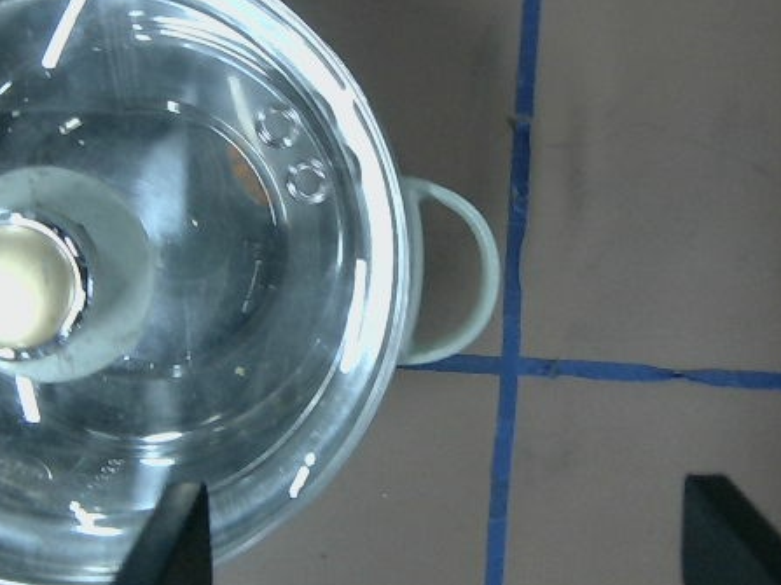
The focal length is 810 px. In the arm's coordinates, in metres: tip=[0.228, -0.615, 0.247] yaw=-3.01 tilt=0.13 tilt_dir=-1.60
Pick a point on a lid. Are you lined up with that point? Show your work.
Lid: pixel (91, 192)
Going straight down, the gripper lands at: (396, 330)
Gap right in the image ≈ -0.107 m
Gap up in the image ≈ 0.068 m
Image right, in the arm's axes = (cos(yaw), sin(yaw)) = (cos(-3.01), sin(-3.01)) = (-0.991, -0.131)
Image up, in the arm's axes = (-sin(yaw), cos(yaw)) = (0.131, -0.991)
Move = gap right · image right + gap up · image up = -0.107 · (-0.991, -0.131) + 0.068 · (0.131, -0.991) = (0.115, -0.053) m
Goal = tip + move = (0.228, -0.615) + (0.115, -0.053) = (0.343, -0.668) m
Distance to move = √(0.115² + (-0.053)²) = 0.127 m
Lined up (within 0.02 m)? 0.127 ≥ 0.02, so no
